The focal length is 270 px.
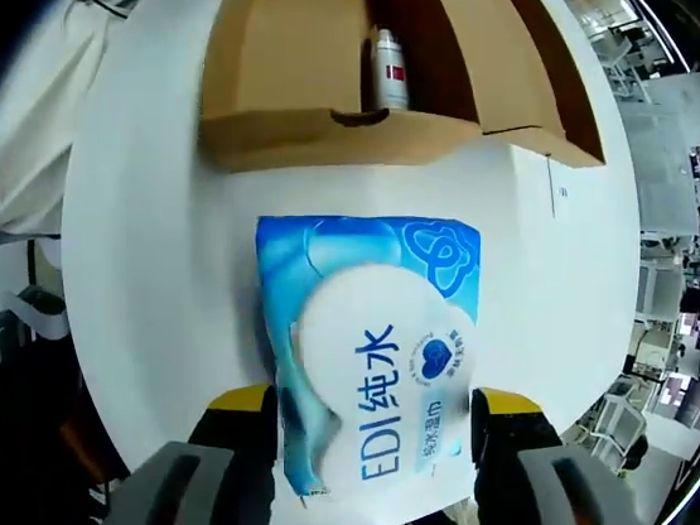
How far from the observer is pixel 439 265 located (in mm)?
87

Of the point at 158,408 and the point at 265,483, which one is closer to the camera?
the point at 265,483

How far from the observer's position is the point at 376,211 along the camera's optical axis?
0.198 meters

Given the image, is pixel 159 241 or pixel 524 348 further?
pixel 524 348

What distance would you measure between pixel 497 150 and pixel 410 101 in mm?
120

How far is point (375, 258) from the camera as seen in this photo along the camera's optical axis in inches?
3.22

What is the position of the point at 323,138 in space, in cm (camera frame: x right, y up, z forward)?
(-1.5, 6.5, 12.8)

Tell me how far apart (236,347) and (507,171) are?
295 millimetres

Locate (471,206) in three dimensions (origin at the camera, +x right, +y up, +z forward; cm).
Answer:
(10.7, 5.1, 21.5)

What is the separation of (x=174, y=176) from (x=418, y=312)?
200 millimetres

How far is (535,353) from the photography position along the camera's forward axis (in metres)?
0.239

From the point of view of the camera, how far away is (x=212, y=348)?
0.176m

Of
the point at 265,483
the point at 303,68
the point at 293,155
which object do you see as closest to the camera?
the point at 265,483

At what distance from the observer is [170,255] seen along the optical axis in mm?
169

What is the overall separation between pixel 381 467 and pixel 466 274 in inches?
3.16

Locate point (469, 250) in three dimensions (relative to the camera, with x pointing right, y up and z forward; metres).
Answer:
(0.045, 0.005, 0.093)

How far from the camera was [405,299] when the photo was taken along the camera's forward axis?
0.081 metres

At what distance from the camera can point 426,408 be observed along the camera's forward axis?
84mm

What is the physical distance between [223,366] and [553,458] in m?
0.207

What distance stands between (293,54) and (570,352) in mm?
476

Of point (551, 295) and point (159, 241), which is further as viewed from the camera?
point (551, 295)

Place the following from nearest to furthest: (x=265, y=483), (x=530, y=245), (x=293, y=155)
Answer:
(x=265, y=483)
(x=293, y=155)
(x=530, y=245)

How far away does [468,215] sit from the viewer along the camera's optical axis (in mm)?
215
